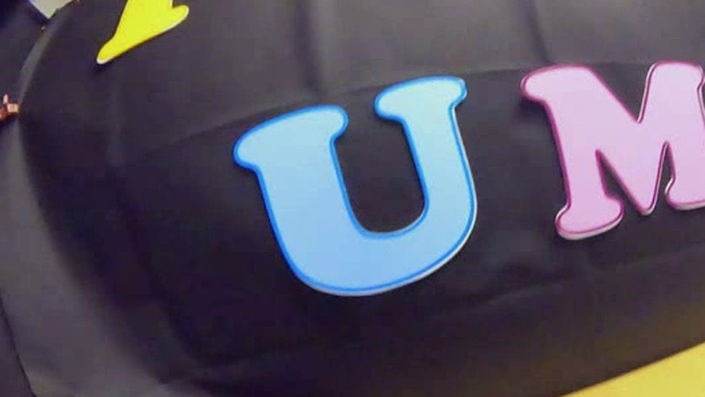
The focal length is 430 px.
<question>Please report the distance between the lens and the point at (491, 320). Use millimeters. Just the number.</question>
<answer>579</answer>
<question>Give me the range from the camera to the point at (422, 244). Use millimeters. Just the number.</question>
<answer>565</answer>
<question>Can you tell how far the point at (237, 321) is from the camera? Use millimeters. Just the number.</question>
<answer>620</answer>
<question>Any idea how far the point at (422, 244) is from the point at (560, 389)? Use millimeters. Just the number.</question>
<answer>380</answer>
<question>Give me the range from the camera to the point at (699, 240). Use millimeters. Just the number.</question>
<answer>523</answer>
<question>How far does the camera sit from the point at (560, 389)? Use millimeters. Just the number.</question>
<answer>580</answer>
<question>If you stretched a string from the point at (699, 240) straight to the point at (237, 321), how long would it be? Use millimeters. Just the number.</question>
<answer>760</answer>
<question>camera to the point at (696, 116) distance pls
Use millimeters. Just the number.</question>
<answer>519</answer>
